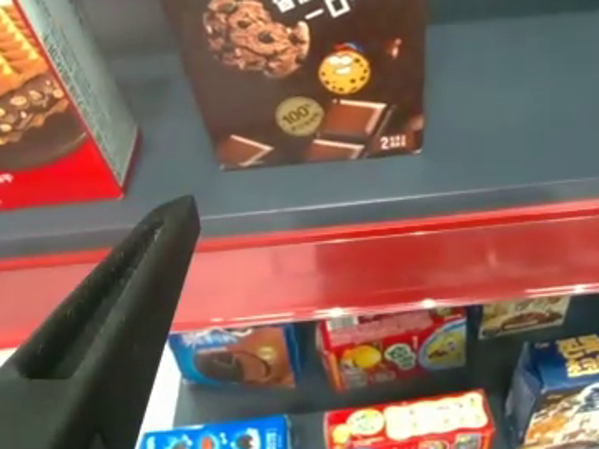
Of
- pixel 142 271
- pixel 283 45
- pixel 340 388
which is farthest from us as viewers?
pixel 340 388

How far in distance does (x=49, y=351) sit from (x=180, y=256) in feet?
0.122

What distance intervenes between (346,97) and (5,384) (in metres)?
0.137

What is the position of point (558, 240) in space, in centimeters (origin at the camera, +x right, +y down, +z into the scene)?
(9.1, 0.5, 18.2)

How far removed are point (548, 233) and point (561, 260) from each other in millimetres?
12

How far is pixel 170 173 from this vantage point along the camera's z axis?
0.217 m

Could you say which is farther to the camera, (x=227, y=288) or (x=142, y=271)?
(x=227, y=288)

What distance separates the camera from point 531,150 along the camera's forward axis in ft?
0.642

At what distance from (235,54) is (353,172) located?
0.058 m

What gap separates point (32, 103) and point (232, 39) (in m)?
0.067

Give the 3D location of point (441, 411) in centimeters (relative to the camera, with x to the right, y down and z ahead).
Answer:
(10.9, 14.3, 40.2)

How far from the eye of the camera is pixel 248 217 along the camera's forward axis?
0.194 metres

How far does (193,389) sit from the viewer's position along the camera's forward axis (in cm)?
51.7

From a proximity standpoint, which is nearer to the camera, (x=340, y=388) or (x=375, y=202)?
(x=375, y=202)

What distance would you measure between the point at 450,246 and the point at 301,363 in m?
0.353

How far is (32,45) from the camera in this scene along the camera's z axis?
0.170 metres

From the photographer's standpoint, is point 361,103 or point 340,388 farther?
point 340,388

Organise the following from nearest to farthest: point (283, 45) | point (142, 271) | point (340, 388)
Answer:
point (142, 271)
point (283, 45)
point (340, 388)

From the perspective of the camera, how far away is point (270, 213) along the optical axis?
0.193m

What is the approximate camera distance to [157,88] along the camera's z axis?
254mm

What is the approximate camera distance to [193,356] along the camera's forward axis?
1.609ft

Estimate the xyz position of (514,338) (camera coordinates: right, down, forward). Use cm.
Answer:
(20.6, 10.9, 49.7)

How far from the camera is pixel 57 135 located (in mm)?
193
